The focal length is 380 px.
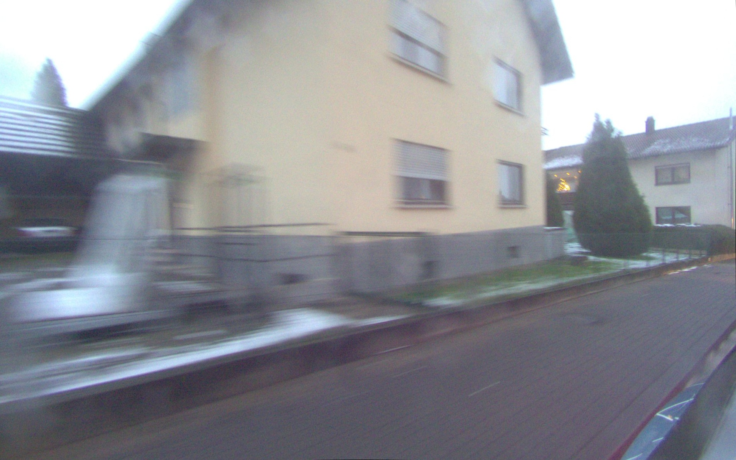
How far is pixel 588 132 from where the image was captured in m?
15.9

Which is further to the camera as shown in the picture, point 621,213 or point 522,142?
point 621,213

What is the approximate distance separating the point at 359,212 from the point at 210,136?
15.0ft

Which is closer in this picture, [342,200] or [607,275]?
[342,200]

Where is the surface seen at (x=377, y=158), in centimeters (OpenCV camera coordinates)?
(26, -120, 711)

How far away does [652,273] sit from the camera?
422 inches

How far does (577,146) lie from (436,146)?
108 feet

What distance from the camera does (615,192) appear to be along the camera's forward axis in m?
15.0

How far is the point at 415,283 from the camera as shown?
25.1ft

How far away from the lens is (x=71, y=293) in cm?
473

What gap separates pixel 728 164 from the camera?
2477cm

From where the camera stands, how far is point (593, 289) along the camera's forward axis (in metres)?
7.97

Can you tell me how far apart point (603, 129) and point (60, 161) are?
2247 cm

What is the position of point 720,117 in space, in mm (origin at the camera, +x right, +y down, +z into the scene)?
(26288, -7679, 27976)

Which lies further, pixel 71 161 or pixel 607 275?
pixel 71 161

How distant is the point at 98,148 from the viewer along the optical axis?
611 inches

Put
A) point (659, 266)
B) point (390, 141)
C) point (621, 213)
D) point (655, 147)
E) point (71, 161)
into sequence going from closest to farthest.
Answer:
point (390, 141)
point (659, 266)
point (621, 213)
point (71, 161)
point (655, 147)

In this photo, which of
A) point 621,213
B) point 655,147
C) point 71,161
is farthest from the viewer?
point 655,147

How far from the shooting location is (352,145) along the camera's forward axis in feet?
21.9

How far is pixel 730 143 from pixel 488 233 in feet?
75.0

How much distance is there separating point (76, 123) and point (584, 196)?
2134cm

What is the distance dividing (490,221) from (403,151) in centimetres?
395

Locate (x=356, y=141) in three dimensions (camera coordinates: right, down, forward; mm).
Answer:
(-111, -1428, 6720)
